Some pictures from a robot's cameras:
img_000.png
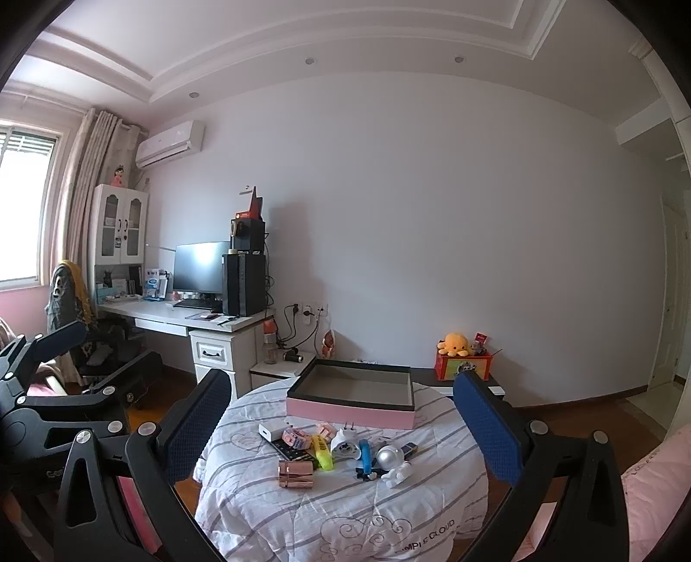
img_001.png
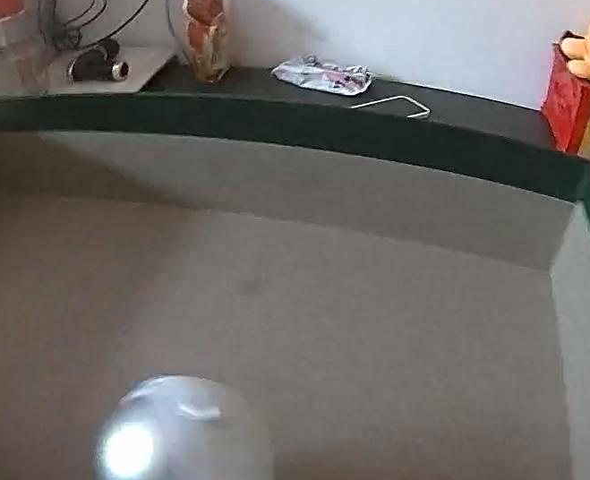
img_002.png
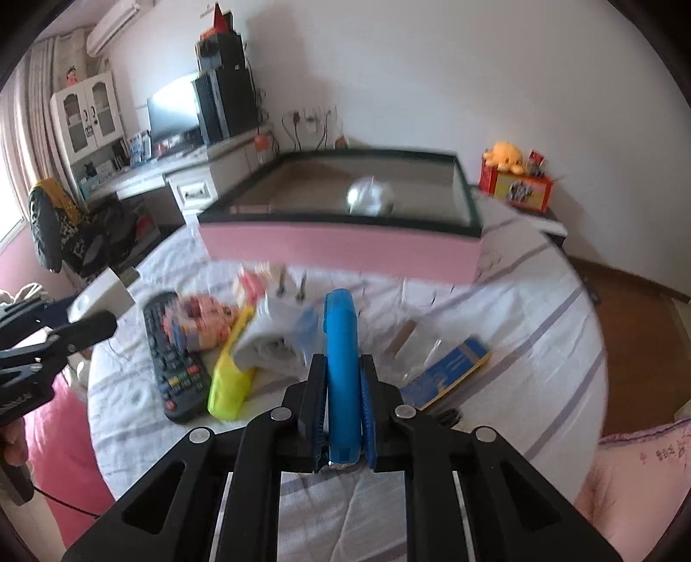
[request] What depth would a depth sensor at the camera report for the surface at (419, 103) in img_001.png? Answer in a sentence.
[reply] The camera sees the surface at (419, 103) in img_001.png at a depth of 1.0 meters.
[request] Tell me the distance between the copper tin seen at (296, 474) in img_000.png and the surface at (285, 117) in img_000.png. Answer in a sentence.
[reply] The copper tin seen at (296, 474) in img_000.png and the surface at (285, 117) in img_000.png are 2.1 meters apart.
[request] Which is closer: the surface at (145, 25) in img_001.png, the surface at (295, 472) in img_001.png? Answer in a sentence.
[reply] Of the surface at (145, 25) in img_001.png and the surface at (295, 472) in img_001.png, the shallower in depth is the surface at (295, 472) in img_001.png.
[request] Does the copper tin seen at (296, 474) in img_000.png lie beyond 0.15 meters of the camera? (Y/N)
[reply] Y
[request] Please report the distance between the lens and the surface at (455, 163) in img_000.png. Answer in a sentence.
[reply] The depth of the surface at (455, 163) in img_000.png is 1.5 meters.
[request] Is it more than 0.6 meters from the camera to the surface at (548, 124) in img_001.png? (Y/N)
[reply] Y
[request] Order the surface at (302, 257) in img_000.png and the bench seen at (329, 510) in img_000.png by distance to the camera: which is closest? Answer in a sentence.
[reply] Comparing the surface at (302, 257) in img_000.png with the bench seen at (329, 510) in img_000.png, the nearer to the camera is the bench seen at (329, 510) in img_000.png.
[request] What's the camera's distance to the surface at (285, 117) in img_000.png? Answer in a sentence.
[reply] Seen from the camera, the surface at (285, 117) in img_000.png lies at a depth of 1.7 meters.
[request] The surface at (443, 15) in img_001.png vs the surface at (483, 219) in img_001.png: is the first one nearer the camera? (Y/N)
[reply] N
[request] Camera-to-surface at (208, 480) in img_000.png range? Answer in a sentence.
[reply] The image puts the surface at (208, 480) in img_000.png at a depth of 0.3 meters.
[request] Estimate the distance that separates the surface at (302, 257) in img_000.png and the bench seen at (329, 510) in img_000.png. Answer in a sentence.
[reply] The surface at (302, 257) in img_000.png and the bench seen at (329, 510) in img_000.png sit about 1.6 meters from each other.
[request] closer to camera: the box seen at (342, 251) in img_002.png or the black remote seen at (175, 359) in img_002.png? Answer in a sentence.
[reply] Of the box seen at (342, 251) in img_002.png and the black remote seen at (175, 359) in img_002.png, the one in front from the camera's view is the black remote.
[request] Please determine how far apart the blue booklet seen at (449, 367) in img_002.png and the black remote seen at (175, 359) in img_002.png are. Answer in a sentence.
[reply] The black remote seen at (175, 359) in img_002.png lies at a distance from the blue booklet seen at (449, 367) in img_002.png of about 0.2 meters.
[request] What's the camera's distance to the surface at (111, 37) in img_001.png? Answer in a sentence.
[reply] Measured from the camera, the surface at (111, 37) in img_001.png is 1.1 meters away.
